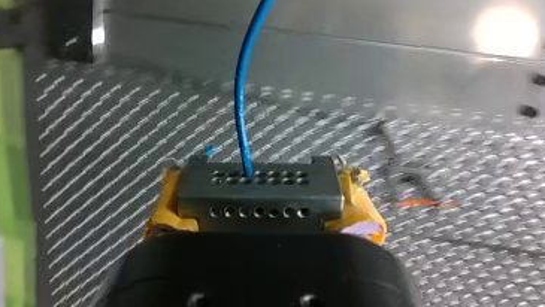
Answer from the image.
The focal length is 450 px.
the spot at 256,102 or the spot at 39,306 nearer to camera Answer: spot at 256,102
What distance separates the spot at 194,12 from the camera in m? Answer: 0.446
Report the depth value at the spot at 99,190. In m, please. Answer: 0.527
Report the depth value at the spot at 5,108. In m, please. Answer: 0.505
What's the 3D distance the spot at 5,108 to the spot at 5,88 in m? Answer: 0.023
